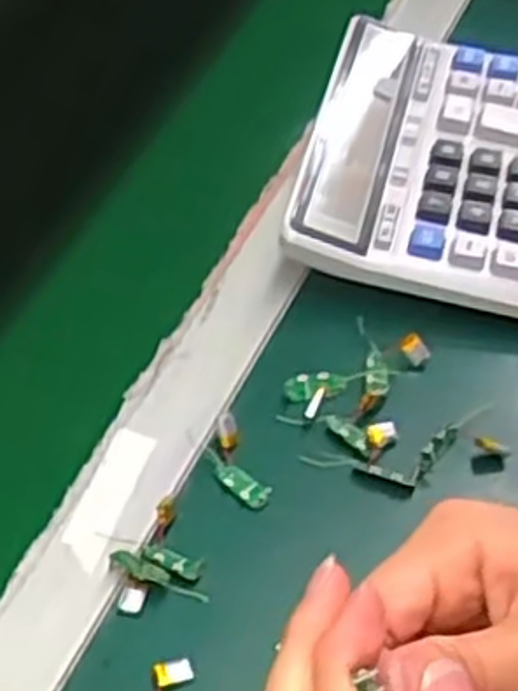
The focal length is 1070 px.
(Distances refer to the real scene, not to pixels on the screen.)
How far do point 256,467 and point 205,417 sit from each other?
0.035 meters

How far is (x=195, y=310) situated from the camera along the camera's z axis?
554 millimetres

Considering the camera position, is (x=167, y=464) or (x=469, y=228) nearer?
(x=167, y=464)

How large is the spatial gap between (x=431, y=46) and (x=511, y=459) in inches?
10.12

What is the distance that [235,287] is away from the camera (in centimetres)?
55.8

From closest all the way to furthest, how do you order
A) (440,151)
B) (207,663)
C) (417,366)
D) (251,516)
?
(207,663), (251,516), (417,366), (440,151)

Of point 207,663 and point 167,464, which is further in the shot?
point 167,464

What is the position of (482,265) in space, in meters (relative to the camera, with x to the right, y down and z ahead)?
(0.107, -0.038, 0.530)

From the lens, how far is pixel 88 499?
18.83 inches

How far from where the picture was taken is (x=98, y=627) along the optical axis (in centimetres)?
43.4

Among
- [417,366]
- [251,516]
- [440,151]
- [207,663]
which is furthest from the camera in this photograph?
[440,151]

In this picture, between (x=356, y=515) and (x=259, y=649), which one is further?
(x=356, y=515)

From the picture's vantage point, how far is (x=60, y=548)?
46.7 cm

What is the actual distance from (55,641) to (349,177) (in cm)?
27.6

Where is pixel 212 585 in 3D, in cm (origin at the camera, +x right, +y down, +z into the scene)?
(-1.9, 10.1, 44.4)

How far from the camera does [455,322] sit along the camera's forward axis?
21.06 inches

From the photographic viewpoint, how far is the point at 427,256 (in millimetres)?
533

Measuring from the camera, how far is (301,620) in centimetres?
27.0

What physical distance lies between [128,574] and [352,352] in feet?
0.518

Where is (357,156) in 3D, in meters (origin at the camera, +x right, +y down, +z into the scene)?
(0.051, -0.097, 0.574)

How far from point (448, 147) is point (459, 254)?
0.243 ft

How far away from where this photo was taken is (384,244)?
1.759 feet

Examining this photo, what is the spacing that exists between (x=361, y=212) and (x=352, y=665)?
323 mm
